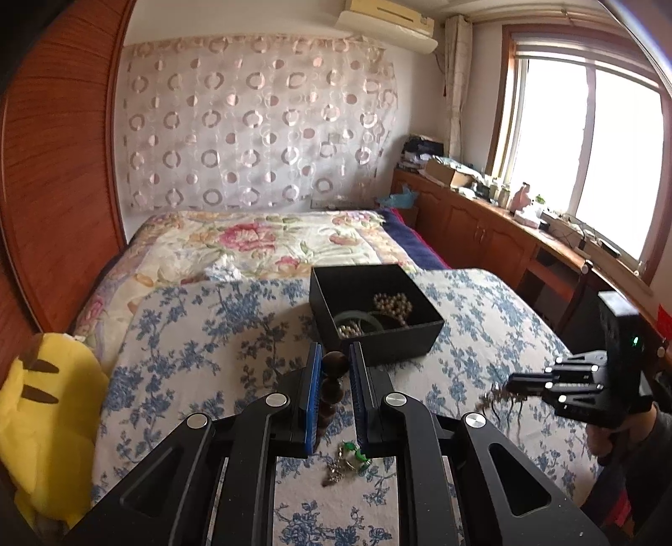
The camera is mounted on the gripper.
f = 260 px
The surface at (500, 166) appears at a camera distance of 5.3ft.
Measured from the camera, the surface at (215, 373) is 0.8ft away.
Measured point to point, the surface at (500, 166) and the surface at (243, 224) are 6.4ft apart.
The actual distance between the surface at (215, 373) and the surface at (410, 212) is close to 6.4ft.
